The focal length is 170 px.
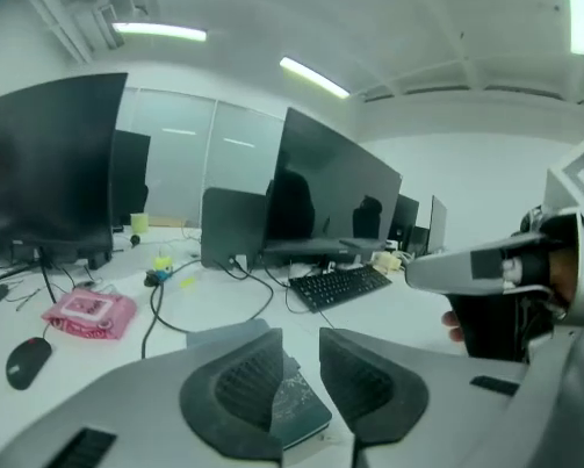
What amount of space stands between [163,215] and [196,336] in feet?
9.652

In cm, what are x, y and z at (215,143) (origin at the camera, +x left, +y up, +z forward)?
(125.7, 148.6, 262.1)

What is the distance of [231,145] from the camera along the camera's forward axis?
2.752m

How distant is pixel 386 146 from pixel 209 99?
3423mm

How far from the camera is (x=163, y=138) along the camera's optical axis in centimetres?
221.5

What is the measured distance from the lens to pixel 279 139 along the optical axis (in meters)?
3.125

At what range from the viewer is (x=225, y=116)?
2589 mm

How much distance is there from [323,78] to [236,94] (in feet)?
4.839

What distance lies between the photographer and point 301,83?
9.870 ft

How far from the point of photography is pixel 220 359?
0.064m

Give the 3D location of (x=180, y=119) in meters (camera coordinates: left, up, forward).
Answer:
(1.754, 1.810, 2.264)

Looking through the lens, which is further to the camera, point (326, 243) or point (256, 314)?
point (326, 243)

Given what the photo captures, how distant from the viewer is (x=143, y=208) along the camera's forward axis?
2.549 feet

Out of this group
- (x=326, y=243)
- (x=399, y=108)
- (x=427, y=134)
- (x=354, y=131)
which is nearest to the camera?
(x=326, y=243)

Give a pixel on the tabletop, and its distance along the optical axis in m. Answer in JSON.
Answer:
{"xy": [222, 299], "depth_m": 0.401}

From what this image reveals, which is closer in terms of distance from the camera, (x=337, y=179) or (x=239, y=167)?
(x=337, y=179)

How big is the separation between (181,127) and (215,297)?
10.049 feet

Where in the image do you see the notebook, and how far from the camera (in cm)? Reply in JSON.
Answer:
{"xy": [293, 405], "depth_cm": 16.4}

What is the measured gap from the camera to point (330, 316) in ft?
1.304
